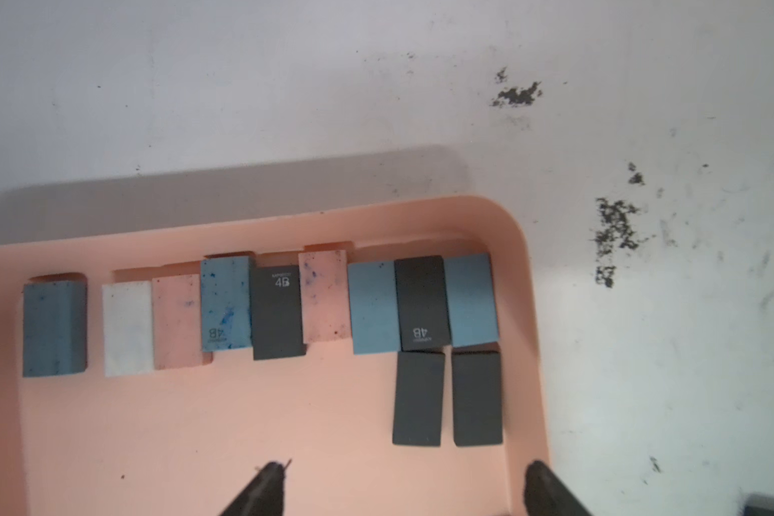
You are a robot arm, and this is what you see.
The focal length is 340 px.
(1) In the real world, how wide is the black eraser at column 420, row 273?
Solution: 25 mm
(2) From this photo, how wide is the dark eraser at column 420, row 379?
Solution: 24 mm
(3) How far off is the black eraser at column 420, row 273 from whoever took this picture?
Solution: 174 mm
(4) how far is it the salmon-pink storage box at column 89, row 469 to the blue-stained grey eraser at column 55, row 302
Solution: 83 mm
